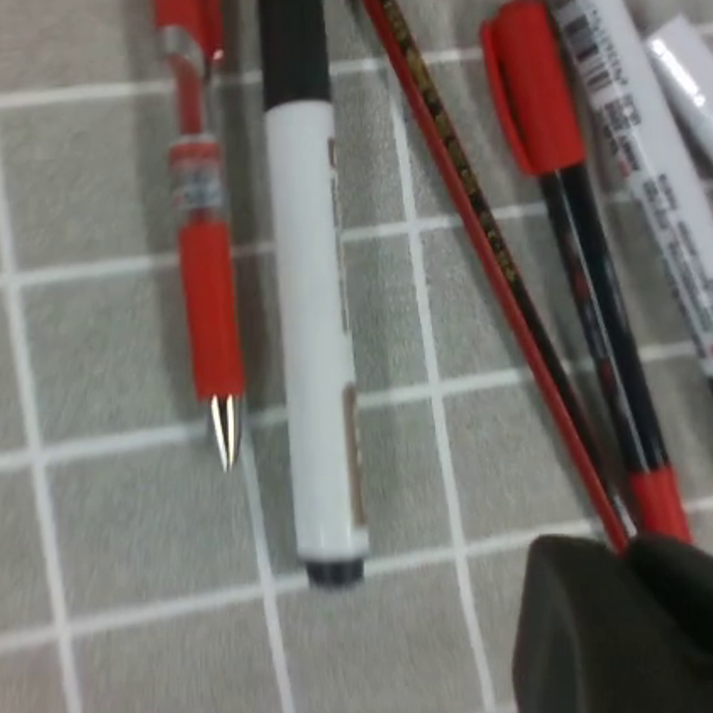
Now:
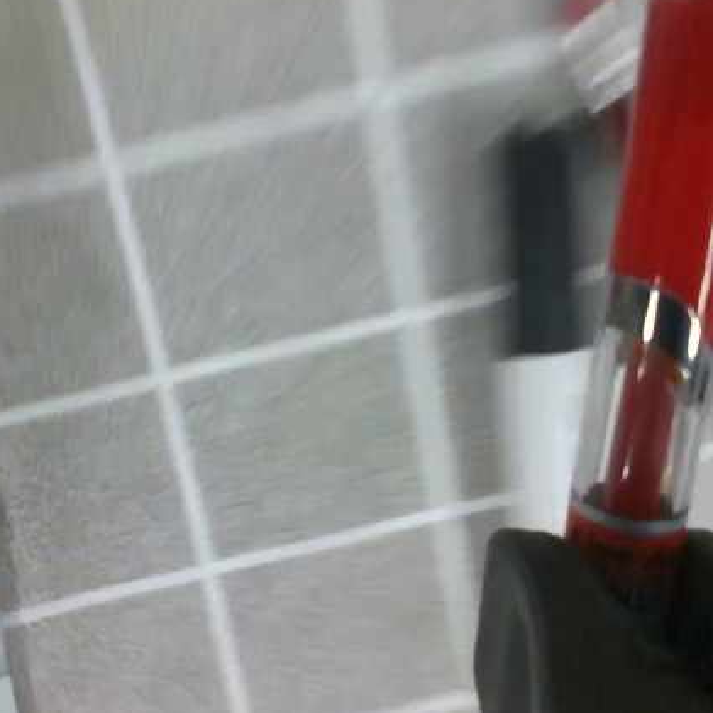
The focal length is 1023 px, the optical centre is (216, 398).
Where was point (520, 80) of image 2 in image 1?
out of view
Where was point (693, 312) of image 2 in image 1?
moved
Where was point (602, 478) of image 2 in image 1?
moved
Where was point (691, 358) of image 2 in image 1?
moved
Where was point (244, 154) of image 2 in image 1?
out of view
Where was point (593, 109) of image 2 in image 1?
out of view
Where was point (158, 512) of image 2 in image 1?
out of view
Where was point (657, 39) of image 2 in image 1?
out of view
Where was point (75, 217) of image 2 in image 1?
out of view
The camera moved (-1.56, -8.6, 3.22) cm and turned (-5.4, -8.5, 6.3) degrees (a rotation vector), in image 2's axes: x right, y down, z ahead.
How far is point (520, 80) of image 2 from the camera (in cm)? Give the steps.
Match in image 1: out of view, so can't triangulate
Estimated depth ≈ 20.2 cm
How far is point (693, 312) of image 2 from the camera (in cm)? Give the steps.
Match in image 1: it moved, so can't triangulate
Estimated depth ≈ 9.5 cm
